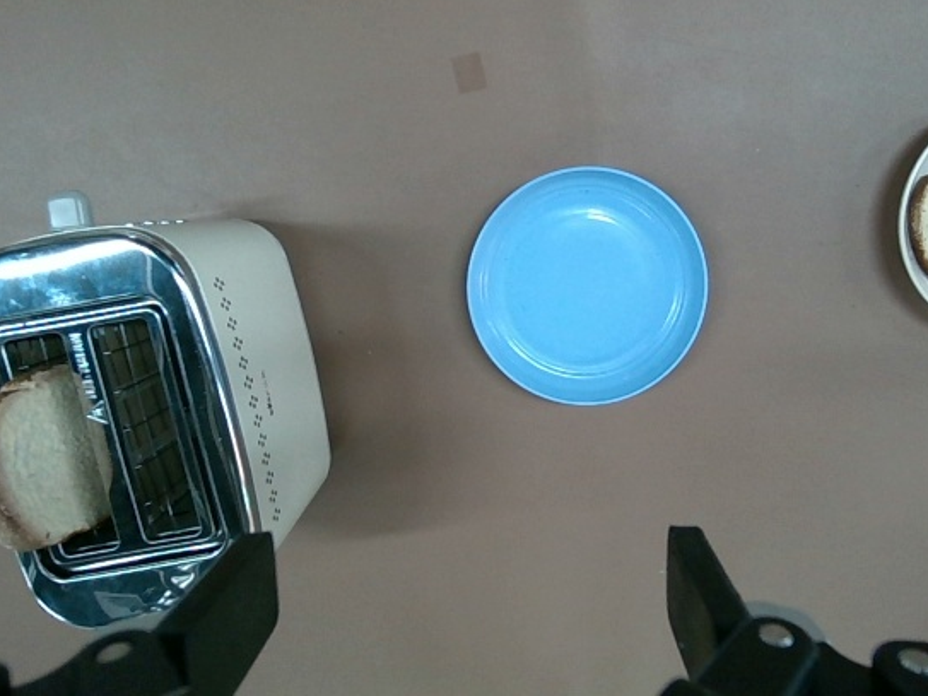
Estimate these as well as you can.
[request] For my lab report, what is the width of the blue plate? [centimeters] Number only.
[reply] 19.8
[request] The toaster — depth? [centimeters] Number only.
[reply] 38.7
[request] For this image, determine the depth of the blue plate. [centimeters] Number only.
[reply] 56.0
